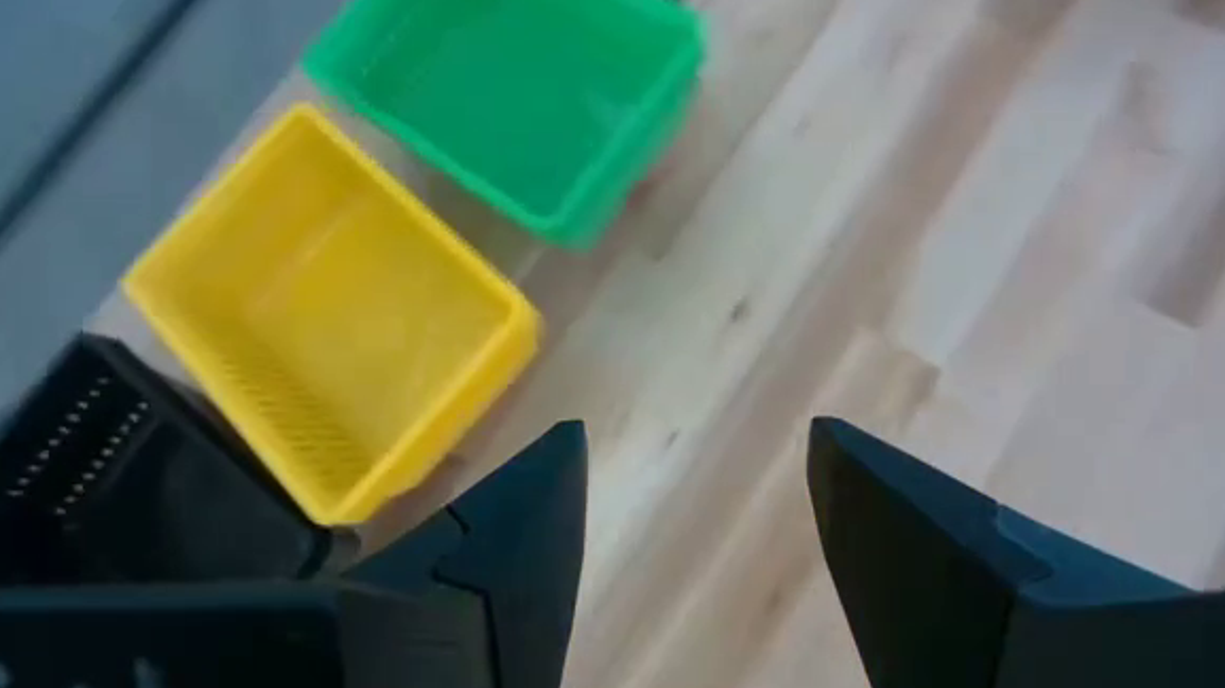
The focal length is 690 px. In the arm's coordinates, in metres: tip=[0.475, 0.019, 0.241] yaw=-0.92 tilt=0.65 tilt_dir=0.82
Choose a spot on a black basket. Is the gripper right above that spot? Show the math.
Black basket: pixel (113, 491)
Going straight down, the gripper lands at: (720, 512)
Offset right in the image ≈ -0.304 m
Offset up in the image ≈ 0.009 m
Image right, in the arm's axes = (cos(yaw), sin(yaw)) = (cos(-0.92), sin(-0.92)) = (0.606, -0.796)
Image up, in the arm's axes = (-sin(yaw), cos(yaw)) = (0.796, 0.606)
Move = offset right · image right + offset up · image up = -0.304 · (0.606, -0.796) + 0.009 · (0.796, 0.606) = (-0.177, 0.247) m
Target = tip + move = (0.475, 0.019) + (-0.177, 0.247) = (0.298, 0.266) m
Length of the move = √((-0.177)² + 0.247²) = 0.304 m
Lined up (within 0.02 m)? 0.304 ≥ 0.02, so no
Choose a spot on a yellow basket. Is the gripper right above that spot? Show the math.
Yellow basket: pixel (344, 325)
Going straight down, the gripper lands at: (720, 512)
Offset right in the image ≈ -0.199 m
Offset up in the image ≈ 0.099 m
Image right, in the arm's axes = (cos(yaw), sin(yaw)) = (cos(-0.92), sin(-0.92)) = (0.606, -0.796)
Image up, in the arm's axes = (-sin(yaw), cos(yaw)) = (0.796, 0.606)
Move = offset right · image right + offset up · image up = -0.199 · (0.606, -0.796) + 0.099 · (0.796, 0.606) = (-0.042, 0.218) m
Target = tip + move = (0.475, 0.019) + (-0.042, 0.218) = (0.433, 0.237) m
Length of the move = √((-0.042)² + 0.218²) = 0.222 m
Lined up (within 0.02 m)? 0.222 ≥ 0.02, so no
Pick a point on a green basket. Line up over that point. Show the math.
Green basket: pixel (521, 62)
Going straight down, the gripper lands at: (720, 512)
Offset right in the image ≈ -0.098 m
Offset up in the image ≈ 0.236 m
Image right, in the arm's axes = (cos(yaw), sin(yaw)) = (cos(-0.92), sin(-0.92)) = (0.606, -0.796)
Image up, in the arm's axes = (-sin(yaw), cos(yaw)) = (0.796, 0.606)
Move = offset right · image right + offset up · image up = -0.098 · (0.606, -0.796) + 0.236 · (0.796, 0.606) = (0.128, 0.221) m
Target = tip + move = (0.475, 0.019) + (0.128, 0.221) = (0.603, 0.240) m
Length of the move = √(0.128² + 0.221²) = 0.255 m
Lined up before moving (within 0.02 m)? 0.255 ≥ 0.02, so no
